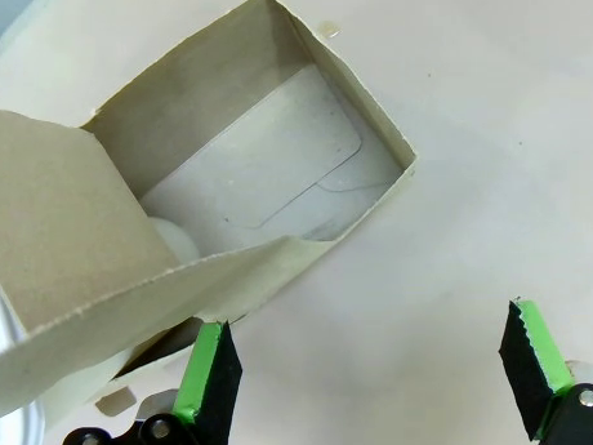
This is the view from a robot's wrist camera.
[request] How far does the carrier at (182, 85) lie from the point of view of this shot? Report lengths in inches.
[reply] About 7.5 in
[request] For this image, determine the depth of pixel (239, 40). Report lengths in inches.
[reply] About 7.3 in
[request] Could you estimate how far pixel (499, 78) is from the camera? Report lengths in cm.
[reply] About 22.4 cm
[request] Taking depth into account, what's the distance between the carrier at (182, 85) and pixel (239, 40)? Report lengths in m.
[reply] About 0.031 m
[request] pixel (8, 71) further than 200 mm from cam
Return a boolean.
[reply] True
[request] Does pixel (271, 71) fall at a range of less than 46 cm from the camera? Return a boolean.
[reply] True
